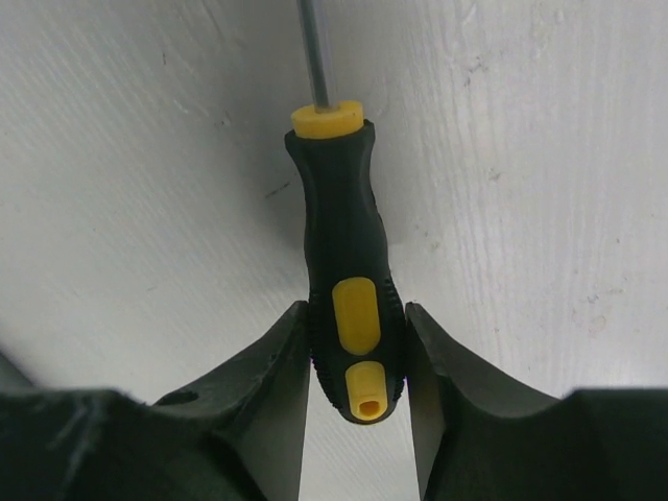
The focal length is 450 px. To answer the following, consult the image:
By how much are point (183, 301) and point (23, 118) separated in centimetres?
7.6

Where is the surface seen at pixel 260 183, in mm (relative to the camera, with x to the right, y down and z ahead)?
(-22, -21, 140)

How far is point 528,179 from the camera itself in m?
0.139

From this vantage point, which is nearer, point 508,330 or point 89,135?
point 89,135

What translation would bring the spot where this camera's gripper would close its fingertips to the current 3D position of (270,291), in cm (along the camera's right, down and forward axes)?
(-3.2, -0.4, 2.0)

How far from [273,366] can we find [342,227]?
0.138ft

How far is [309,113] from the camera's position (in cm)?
11.2

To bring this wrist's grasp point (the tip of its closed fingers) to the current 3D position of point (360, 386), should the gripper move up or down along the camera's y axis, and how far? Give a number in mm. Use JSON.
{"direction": "down", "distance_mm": 21}

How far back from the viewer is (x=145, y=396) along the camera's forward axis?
0.688ft

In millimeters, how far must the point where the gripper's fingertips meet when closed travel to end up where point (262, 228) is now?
41

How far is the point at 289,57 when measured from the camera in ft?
0.380

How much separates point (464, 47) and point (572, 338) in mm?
140

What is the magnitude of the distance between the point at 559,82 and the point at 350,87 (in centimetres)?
5.8

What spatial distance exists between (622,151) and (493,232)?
4.6 cm

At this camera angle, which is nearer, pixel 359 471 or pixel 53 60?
pixel 53 60

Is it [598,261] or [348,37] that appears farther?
[598,261]

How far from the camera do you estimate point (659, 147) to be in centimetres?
13.2

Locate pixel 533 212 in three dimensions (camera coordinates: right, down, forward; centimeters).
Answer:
(6.8, -1.3, 14.7)

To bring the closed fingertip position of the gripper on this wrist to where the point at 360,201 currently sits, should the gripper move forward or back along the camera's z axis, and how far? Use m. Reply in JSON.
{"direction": "back", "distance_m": 0.033}

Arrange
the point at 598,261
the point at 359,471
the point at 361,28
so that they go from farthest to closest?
the point at 359,471
the point at 598,261
the point at 361,28

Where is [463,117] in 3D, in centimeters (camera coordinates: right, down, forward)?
(3.7, -3.8, 12.6)

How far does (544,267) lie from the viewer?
0.538 ft

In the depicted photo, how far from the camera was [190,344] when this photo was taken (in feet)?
0.615

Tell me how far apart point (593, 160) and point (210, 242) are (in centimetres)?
12.6

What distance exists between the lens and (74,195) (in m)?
0.141

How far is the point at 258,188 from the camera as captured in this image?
14.1cm

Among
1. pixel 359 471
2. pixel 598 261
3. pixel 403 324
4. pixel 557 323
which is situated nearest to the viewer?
pixel 403 324
